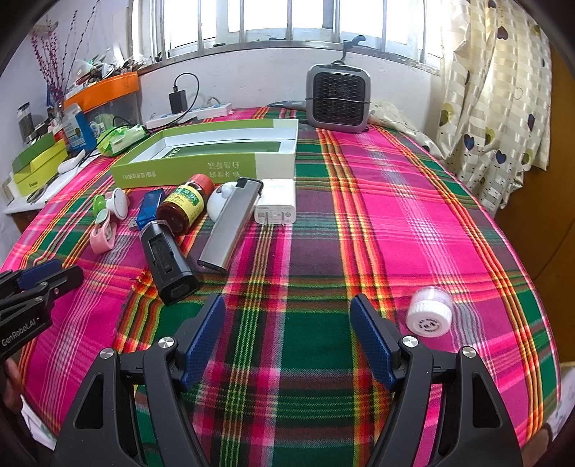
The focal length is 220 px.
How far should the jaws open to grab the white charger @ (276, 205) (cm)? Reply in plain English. 2.9 centimetres, roughly.
